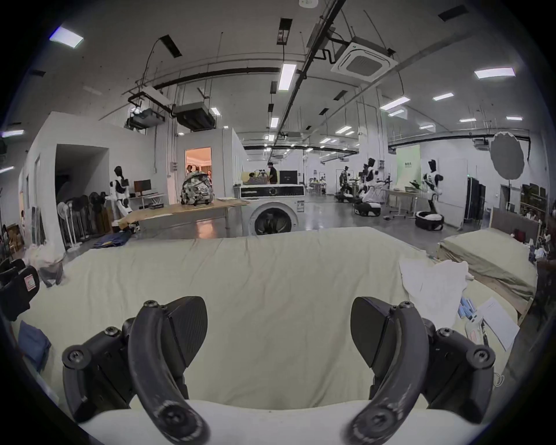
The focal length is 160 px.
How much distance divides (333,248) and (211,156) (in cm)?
634.2

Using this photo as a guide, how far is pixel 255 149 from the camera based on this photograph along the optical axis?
7744mm

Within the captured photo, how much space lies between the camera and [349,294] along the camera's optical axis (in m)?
0.426

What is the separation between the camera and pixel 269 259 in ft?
2.191

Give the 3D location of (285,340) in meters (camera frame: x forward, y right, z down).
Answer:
(0.298, 0.017, 0.256)

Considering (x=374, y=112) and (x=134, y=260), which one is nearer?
(x=134, y=260)

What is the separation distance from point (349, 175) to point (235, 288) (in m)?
6.900

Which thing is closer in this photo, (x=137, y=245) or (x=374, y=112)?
(x=137, y=245)

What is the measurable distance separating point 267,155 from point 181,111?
15.358 feet

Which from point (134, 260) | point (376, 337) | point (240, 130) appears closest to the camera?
point (376, 337)

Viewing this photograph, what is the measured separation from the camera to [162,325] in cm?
6.3

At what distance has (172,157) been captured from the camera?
204.27 inches

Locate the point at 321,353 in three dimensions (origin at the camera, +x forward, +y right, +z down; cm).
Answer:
(25.8, 8.7, 26.5)

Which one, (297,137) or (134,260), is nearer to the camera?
(134,260)

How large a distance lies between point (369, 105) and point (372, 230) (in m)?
7.039

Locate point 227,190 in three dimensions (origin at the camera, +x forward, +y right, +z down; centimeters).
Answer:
(612.7, -196.9, -126.0)

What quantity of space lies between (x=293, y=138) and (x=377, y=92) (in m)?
4.766

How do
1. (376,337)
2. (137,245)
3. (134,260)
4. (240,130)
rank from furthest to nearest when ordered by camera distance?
(240,130)
(137,245)
(134,260)
(376,337)

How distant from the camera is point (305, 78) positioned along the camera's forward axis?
120.09 inches

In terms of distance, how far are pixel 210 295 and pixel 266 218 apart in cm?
122.8

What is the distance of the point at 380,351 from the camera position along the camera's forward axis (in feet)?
0.206

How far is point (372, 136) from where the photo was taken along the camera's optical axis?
535.0cm

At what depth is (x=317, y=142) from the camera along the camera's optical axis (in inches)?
308.21
